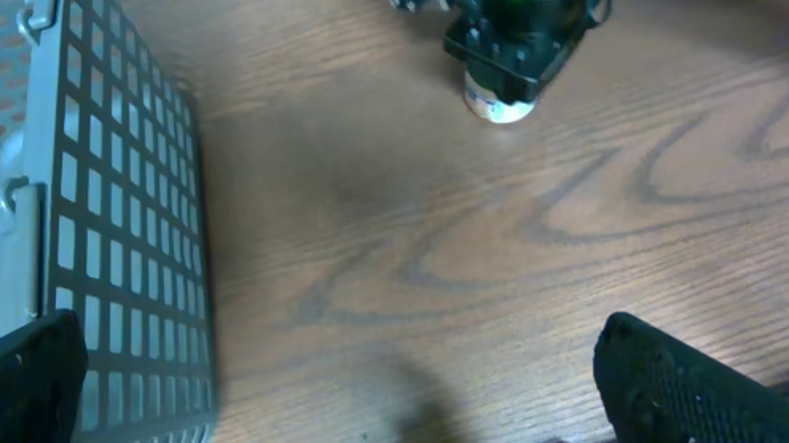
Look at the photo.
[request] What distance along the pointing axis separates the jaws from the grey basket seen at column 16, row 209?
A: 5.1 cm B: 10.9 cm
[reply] B: 10.9 cm
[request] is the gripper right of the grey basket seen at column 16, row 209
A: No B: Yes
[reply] B: Yes
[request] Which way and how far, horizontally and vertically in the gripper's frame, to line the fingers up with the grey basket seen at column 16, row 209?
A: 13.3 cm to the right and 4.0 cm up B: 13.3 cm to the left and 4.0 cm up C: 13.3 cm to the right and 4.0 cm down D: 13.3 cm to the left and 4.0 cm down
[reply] D: 13.3 cm to the left and 4.0 cm down
